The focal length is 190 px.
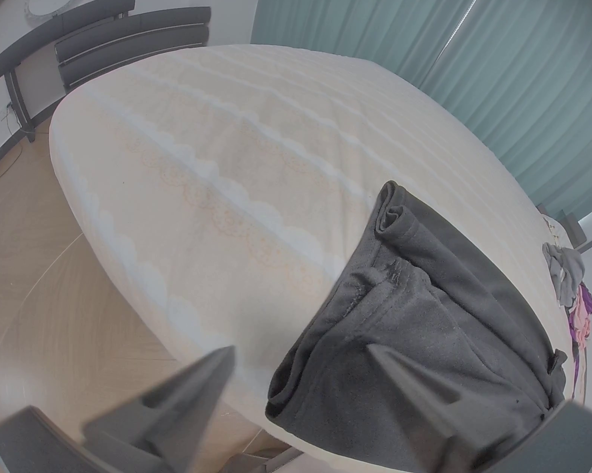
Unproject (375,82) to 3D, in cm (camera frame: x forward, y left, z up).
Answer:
(46.3, -22.7, 45.5)

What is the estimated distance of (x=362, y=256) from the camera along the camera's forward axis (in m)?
0.13

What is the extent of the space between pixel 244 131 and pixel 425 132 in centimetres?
37.2

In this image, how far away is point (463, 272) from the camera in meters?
0.12

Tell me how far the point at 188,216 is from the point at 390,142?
255 mm

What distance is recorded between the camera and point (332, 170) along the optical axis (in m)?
0.17

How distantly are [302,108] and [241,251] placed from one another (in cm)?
20.3

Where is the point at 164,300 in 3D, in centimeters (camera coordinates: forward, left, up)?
(8.6, 6.9, -3.2)

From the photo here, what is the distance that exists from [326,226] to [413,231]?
6.2cm

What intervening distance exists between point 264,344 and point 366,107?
357mm

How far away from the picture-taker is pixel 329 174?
0.542 ft

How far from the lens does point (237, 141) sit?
158mm

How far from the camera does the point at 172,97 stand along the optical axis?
169 mm

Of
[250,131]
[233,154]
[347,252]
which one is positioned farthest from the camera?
[250,131]

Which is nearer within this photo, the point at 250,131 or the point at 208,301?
the point at 208,301

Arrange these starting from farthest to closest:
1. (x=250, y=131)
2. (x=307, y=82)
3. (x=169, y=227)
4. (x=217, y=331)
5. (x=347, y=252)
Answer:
(x=307, y=82) > (x=250, y=131) > (x=347, y=252) > (x=169, y=227) > (x=217, y=331)

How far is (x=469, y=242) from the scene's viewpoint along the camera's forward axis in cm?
14.9

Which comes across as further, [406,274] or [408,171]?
[408,171]

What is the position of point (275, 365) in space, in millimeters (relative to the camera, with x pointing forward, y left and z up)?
(84, 11, -64)

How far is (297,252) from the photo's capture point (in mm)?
119

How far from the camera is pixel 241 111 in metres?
0.18

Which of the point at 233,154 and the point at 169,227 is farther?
the point at 233,154

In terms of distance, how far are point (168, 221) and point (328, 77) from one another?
41.2 centimetres
